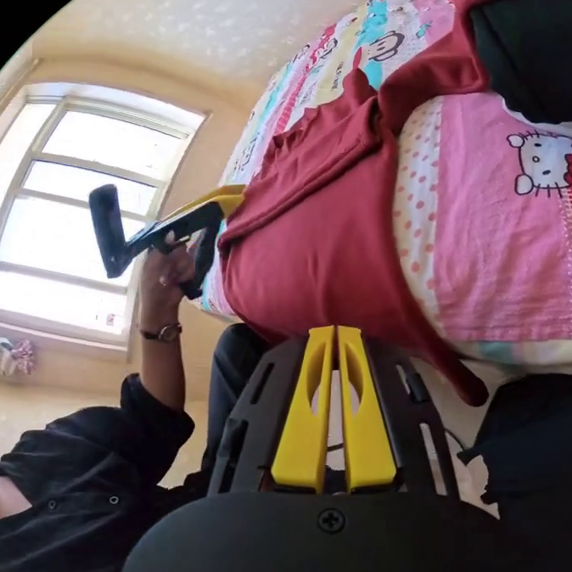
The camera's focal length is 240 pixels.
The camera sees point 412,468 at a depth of 4.6 centimeters.
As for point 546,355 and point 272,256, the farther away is point 272,256.
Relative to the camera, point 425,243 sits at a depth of 22.3 centimeters.
